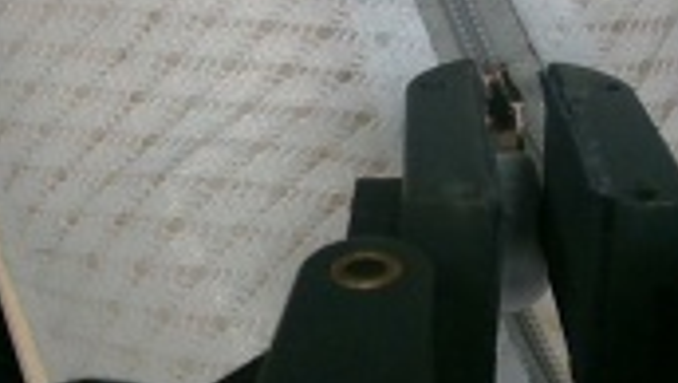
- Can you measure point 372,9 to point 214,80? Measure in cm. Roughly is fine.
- Straight line: 2cm.
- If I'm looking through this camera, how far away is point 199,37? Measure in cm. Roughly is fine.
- About 11cm from the camera.
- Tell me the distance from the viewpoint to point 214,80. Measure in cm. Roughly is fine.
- Depth: 11cm.
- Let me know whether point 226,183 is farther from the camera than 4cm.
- yes
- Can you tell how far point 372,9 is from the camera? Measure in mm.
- About 110mm.
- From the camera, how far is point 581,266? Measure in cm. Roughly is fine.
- 8cm or so.
